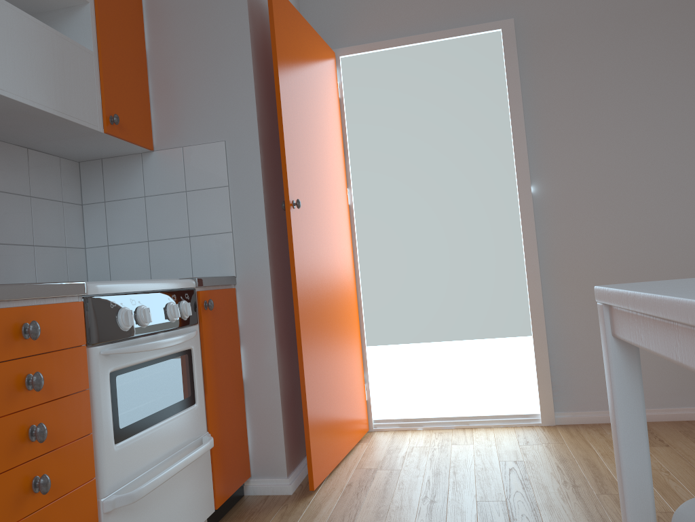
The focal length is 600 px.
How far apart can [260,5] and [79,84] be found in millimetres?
926

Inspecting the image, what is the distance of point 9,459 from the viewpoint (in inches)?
46.1

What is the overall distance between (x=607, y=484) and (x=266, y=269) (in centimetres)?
148

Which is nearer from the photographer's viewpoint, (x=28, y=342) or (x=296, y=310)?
(x=28, y=342)

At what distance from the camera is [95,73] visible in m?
2.16

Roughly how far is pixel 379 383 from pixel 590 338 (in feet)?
26.0

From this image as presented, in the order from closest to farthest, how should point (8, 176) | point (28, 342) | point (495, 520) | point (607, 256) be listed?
1. point (28, 342)
2. point (495, 520)
3. point (8, 176)
4. point (607, 256)

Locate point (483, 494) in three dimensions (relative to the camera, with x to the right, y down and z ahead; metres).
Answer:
(0.55, 0.86, 2.16)

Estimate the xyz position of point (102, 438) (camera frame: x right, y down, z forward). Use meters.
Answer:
(-0.55, 0.45, 1.46)

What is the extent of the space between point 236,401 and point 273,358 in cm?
21

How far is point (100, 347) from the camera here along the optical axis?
1489 mm

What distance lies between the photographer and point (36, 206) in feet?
7.54

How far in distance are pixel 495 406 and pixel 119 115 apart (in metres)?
7.10

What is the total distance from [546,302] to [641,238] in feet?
1.78

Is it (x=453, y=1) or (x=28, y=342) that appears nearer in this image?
(x=28, y=342)

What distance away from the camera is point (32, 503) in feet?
4.00

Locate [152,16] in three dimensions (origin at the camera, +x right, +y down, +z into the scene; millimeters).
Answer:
(-744, -997, 2526)

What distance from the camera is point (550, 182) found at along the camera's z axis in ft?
9.96

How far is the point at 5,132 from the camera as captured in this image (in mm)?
2061

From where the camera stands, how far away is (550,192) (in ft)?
9.95

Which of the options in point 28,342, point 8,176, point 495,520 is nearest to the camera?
point 28,342

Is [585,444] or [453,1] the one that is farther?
[453,1]

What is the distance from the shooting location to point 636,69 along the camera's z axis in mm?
2959
